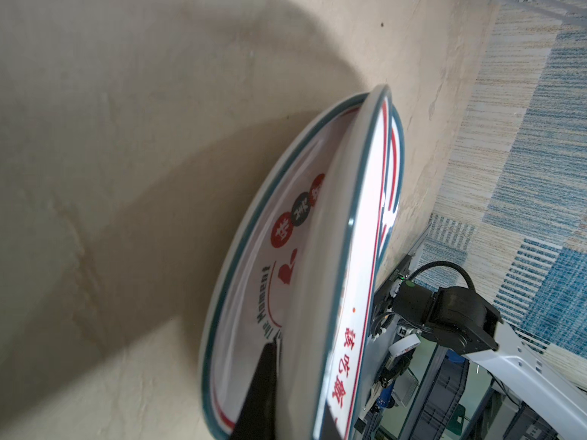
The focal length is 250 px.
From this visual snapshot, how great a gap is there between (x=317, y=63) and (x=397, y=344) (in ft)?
2.56

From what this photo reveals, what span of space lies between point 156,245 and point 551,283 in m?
0.80

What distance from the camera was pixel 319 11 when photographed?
0.346ft

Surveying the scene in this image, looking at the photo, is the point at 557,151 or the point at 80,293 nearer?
the point at 80,293

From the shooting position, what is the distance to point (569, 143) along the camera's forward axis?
50.3cm

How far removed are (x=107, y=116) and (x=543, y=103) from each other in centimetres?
73.7

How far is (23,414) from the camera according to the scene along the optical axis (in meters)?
0.07

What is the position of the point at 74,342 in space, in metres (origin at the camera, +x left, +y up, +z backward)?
(0.064, -0.034, -0.074)

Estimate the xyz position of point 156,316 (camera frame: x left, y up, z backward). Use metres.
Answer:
(0.051, -0.033, -0.093)

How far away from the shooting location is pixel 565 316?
57.1 centimetres

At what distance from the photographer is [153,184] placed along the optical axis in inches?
2.97

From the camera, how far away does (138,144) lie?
6.9cm

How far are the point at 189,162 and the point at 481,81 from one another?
71.4 centimetres

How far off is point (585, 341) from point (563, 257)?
0.18 metres

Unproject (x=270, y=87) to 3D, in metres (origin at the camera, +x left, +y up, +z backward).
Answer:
(0.009, 0.049, -0.098)

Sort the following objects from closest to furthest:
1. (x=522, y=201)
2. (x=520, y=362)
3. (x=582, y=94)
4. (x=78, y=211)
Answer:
(x=78, y=211)
(x=520, y=362)
(x=582, y=94)
(x=522, y=201)

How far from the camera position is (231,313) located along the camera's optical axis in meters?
0.09

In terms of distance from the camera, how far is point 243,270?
88 millimetres

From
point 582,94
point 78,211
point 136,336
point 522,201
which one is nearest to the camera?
point 78,211

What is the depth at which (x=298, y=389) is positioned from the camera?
63 millimetres

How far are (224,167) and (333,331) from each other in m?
0.06

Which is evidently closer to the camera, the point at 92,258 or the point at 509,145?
the point at 92,258
